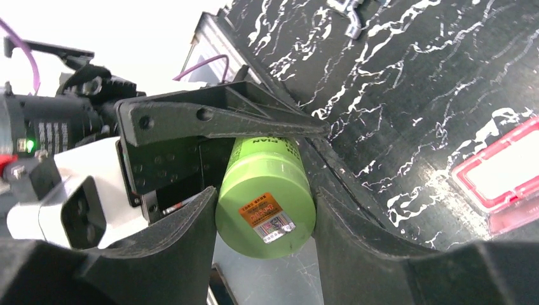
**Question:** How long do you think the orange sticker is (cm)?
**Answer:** 1.8 cm

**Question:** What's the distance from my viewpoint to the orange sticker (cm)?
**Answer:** 13.4 cm

